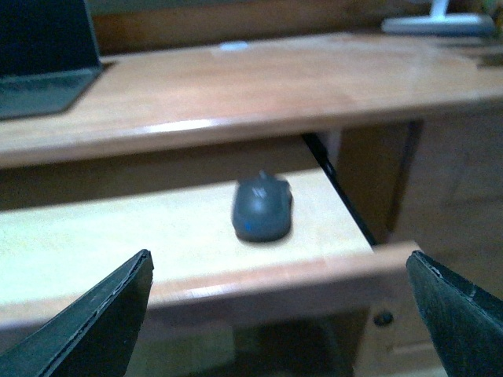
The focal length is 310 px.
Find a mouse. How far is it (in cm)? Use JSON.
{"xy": [262, 199], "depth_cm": 28.9}
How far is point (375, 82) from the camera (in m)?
0.419
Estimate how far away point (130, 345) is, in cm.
8.7
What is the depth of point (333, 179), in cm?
37.3
